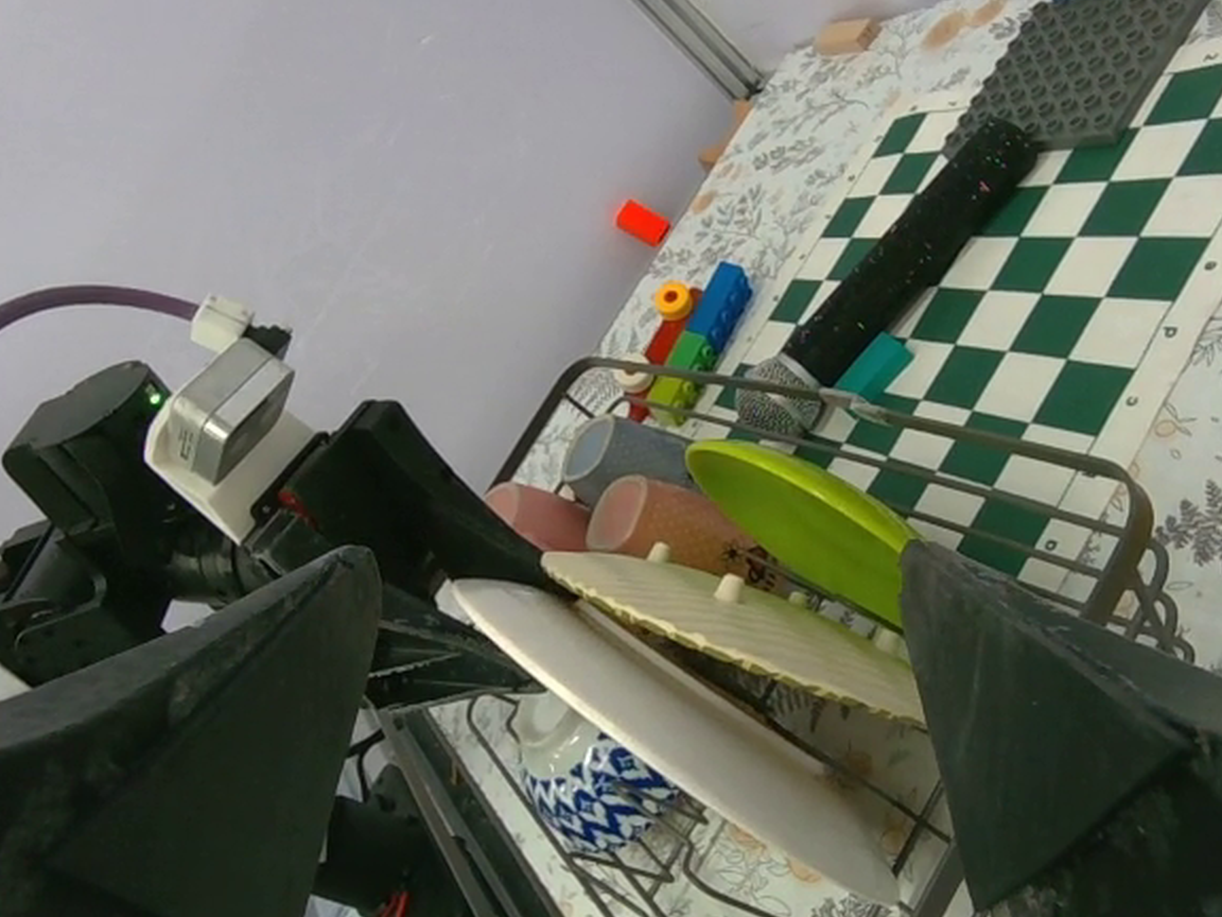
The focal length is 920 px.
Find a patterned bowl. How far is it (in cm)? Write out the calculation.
Position in the image: (599, 794)
Opposite edges: (509, 730), (641, 833)
Apparent size = sqrt((641 - 509)^2 + (833 - 730)^2) = 167 px
Real size: about 8.7 cm
Depth = focal length * real size / apparent size = 920 * 8.7 / 167 = 47.9 cm
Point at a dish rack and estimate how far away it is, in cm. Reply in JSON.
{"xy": [624, 877], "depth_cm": 47.7}
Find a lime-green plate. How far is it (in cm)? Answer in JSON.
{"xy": [824, 527], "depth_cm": 34.9}
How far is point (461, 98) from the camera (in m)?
0.870
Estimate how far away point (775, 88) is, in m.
0.897
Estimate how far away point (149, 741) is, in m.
0.081
